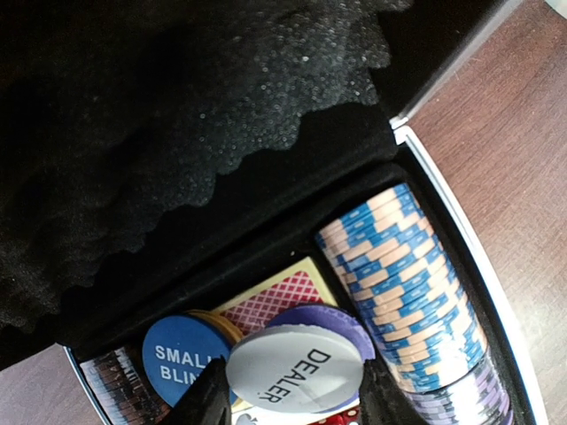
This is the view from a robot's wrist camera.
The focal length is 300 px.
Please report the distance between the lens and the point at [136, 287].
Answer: The point at [136, 287] has a depth from the camera of 4.2in.
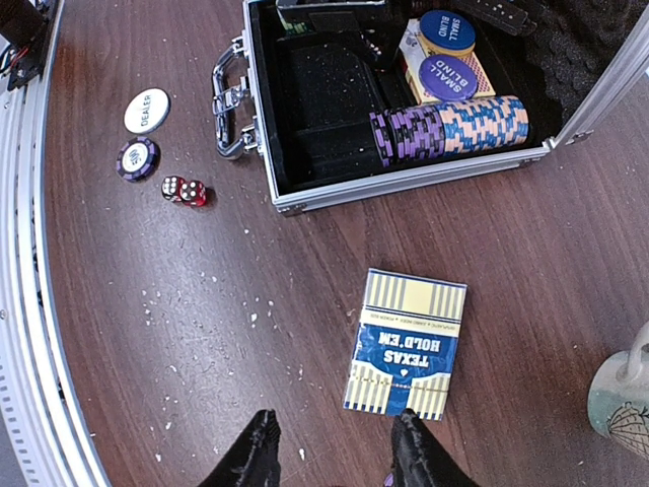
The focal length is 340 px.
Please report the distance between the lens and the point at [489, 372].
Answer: The point at [489, 372] has a depth from the camera of 8.5in.
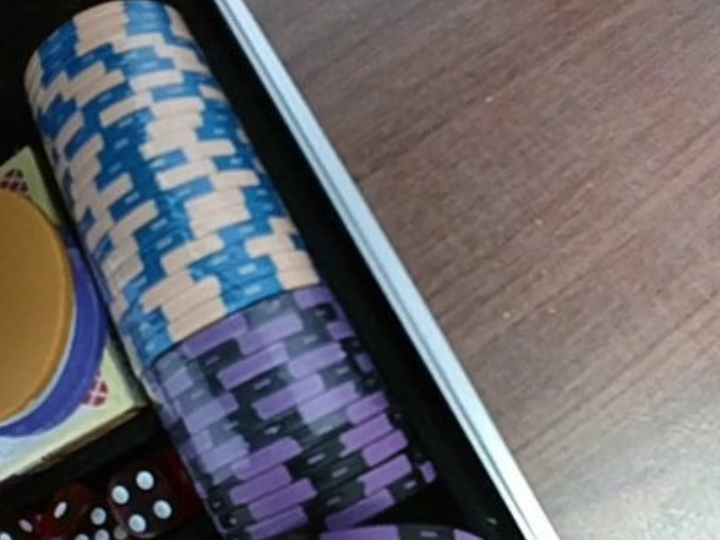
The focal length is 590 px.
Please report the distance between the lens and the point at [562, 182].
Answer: The point at [562, 182] has a depth from the camera of 5.3in.
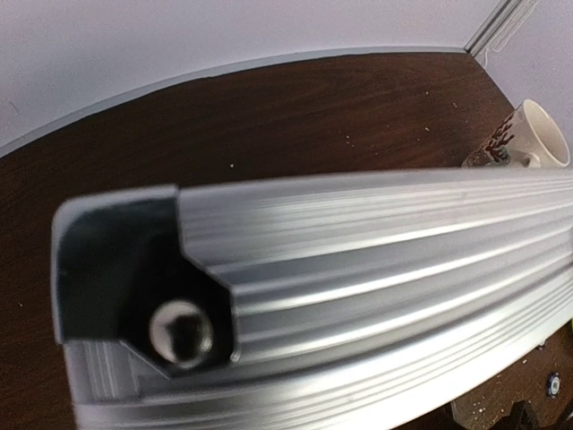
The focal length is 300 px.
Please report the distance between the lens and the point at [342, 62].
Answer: The point at [342, 62] has a depth from the camera of 15.8in.
